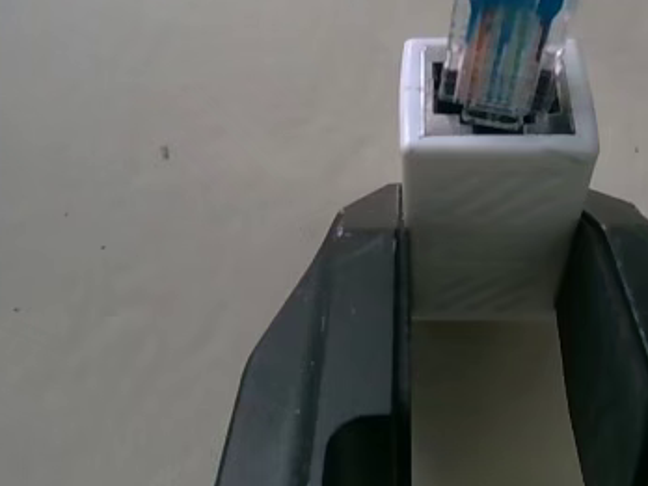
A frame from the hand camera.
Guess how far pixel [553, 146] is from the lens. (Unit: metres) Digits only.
0.073
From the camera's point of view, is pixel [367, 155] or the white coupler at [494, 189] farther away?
pixel [367, 155]
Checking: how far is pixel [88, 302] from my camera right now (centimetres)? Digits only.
10.8
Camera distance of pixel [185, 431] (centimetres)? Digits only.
10.2
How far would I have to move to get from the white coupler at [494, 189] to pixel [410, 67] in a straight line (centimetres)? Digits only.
1.7
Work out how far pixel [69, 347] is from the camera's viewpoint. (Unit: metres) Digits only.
0.106
